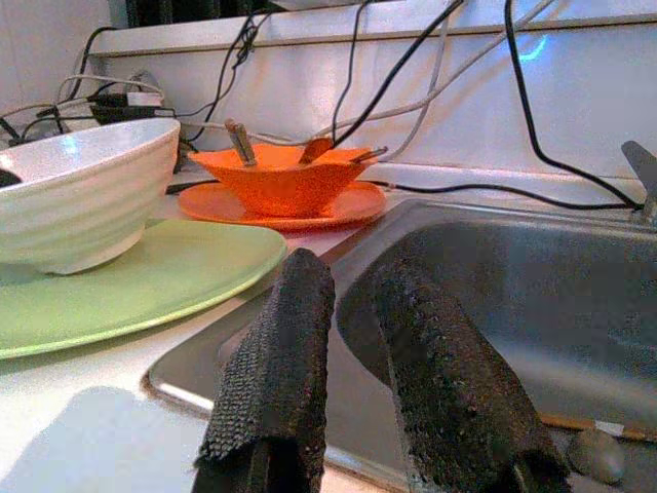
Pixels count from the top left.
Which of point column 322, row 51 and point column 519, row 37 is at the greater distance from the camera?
point column 322, row 51
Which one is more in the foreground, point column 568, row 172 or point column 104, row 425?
point column 104, row 425
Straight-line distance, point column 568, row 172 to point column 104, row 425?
0.483 metres
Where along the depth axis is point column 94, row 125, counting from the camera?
0.647 metres
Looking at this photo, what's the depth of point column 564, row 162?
0.498 metres
